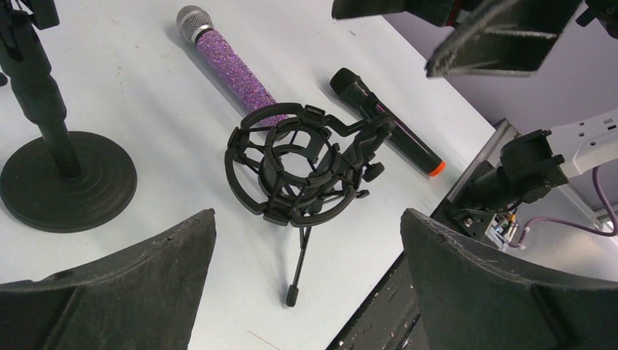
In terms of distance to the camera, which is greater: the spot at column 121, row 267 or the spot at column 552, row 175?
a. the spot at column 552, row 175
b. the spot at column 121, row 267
a. the spot at column 552, row 175

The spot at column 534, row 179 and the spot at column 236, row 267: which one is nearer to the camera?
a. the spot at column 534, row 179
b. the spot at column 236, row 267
b. the spot at column 236, row 267

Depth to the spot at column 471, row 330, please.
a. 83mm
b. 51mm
a. 83mm

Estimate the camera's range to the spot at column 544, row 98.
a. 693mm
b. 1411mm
a. 693mm

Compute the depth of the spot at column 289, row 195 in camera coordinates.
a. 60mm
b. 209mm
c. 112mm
b. 209mm

